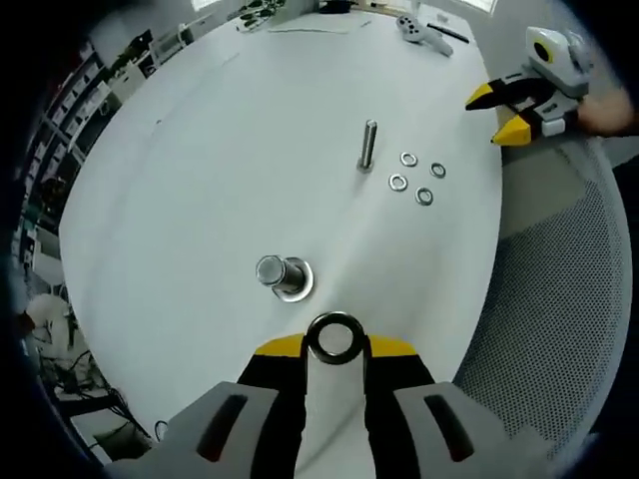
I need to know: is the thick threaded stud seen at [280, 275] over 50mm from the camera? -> Yes.
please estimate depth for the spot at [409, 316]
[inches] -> 6.6
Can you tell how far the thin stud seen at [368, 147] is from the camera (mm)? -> 172
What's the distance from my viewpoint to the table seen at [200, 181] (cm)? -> 21.4
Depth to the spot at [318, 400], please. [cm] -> 15.1
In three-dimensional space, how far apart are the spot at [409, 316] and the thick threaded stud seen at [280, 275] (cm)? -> 12.0
